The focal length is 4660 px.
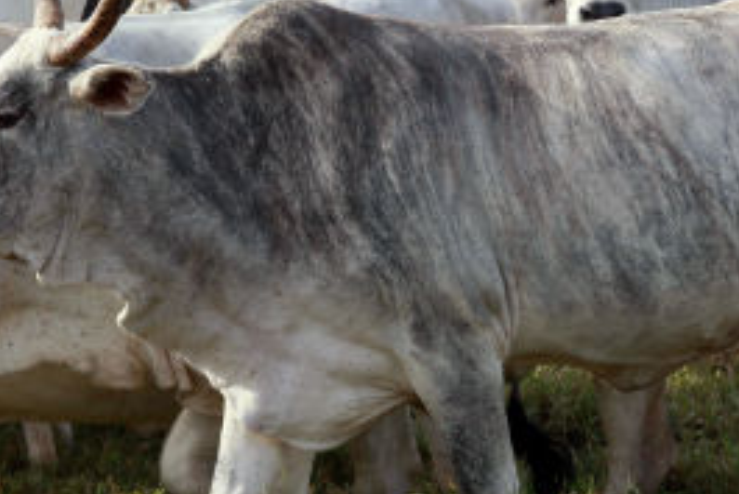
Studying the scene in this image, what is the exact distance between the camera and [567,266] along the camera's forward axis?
33.1 ft

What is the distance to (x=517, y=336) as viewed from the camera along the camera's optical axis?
33.3 feet

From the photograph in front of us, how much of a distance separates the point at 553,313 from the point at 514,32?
2.87 ft

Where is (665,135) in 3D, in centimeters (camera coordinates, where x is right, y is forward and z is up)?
(65, 1024, 25)

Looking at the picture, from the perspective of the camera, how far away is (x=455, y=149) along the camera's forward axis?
10045 mm

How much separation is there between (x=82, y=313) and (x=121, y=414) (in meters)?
0.58

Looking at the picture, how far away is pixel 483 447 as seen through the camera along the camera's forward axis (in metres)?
9.89

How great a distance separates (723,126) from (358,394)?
1.03 meters

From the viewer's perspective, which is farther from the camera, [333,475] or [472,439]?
[333,475]

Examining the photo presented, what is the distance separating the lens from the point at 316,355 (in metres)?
9.90

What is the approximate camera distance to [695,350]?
10.6 meters

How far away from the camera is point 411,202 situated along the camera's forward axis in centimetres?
988

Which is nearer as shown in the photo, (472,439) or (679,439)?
(472,439)

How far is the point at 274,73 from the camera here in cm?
1000

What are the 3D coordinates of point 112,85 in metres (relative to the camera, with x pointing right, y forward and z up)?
(-0.52, 9.46, 0.33)

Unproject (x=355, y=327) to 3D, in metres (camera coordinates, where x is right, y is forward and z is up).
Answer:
(-0.03, 9.86, -0.17)

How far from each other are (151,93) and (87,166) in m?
0.28

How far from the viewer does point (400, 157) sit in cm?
991

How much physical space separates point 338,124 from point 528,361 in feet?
3.17

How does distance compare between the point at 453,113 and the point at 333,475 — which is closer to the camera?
the point at 453,113

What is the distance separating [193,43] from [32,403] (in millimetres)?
2186
